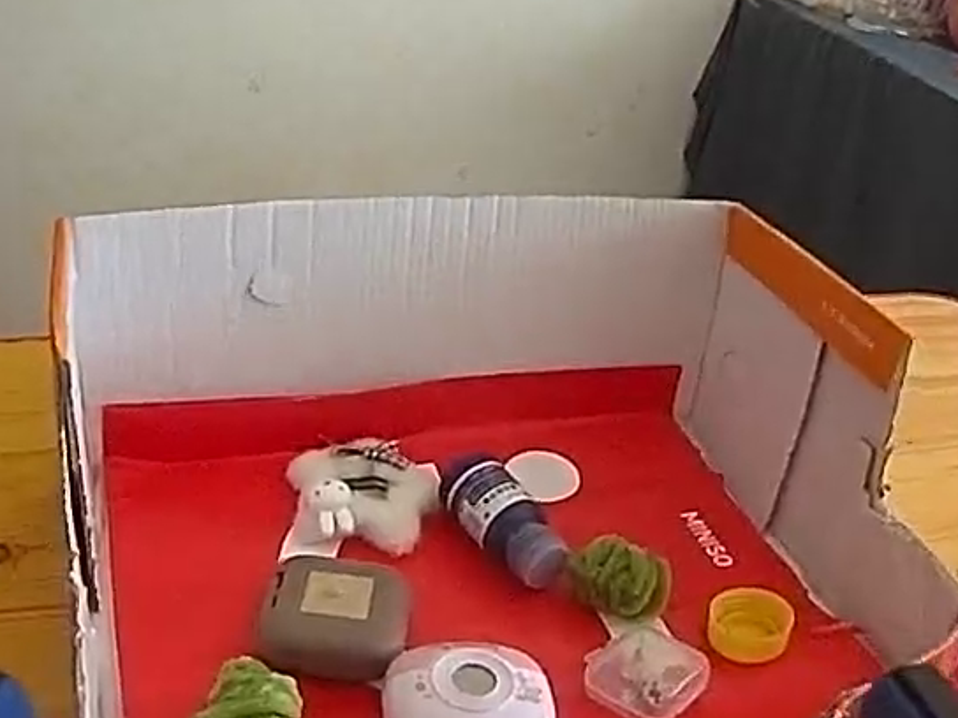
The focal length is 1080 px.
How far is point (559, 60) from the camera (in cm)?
147.1
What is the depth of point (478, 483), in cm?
40.9
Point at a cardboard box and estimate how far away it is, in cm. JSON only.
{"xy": [427, 259], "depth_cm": 43.5}
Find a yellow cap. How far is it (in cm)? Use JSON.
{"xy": [752, 623], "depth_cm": 36.8}
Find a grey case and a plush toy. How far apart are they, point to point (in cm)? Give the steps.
Grey case: pixel (333, 620), depth: about 34.2 cm
Plush toy: pixel (356, 491), depth: about 41.4 cm
Offset in the image plane: about 3.5 cm
Depth offset = 41.4 - 34.2 = 7.2 cm
Total distance = sqrt(offset in the image plane^2 + depth offset^2) = sqrt(3.5^2 + 7.2^2) = 8.0 cm
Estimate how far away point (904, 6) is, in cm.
132.5
